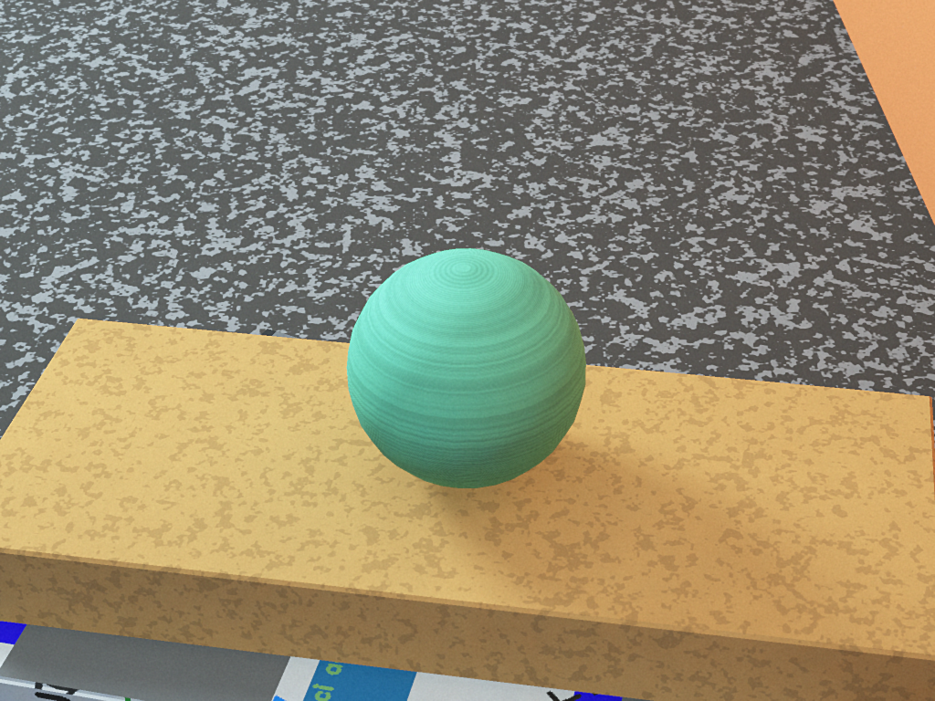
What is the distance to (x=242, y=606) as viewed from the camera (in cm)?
38.3

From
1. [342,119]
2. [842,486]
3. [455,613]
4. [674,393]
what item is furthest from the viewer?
[342,119]

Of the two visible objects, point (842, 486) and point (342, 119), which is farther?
point (342, 119)

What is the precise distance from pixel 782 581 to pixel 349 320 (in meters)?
0.276

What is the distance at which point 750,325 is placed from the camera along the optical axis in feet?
2.002

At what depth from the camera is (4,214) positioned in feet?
2.240

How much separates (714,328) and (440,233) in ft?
0.390

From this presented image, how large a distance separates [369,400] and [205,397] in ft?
0.229

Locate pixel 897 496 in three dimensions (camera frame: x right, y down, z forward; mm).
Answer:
(99, 34, 395)

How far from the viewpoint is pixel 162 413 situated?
426 millimetres

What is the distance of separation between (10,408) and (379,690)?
24.7 centimetres

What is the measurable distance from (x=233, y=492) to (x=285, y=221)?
0.939ft

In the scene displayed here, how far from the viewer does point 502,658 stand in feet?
1.238

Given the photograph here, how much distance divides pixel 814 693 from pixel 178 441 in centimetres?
16.1

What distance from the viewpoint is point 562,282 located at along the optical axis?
0.635 m

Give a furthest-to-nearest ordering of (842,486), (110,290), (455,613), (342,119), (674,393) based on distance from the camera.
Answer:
(342,119)
(110,290)
(674,393)
(842,486)
(455,613)

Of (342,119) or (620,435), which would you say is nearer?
(620,435)

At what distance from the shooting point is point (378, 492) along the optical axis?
0.400 meters

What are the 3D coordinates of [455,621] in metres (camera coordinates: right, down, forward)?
(-0.003, 0.059, 0.373)

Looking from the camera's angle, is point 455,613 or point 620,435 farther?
point 620,435

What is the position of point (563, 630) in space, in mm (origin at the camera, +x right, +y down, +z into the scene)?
(21, 60, 369)

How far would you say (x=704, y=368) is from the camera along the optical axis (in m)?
0.590

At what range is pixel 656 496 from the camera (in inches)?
15.62
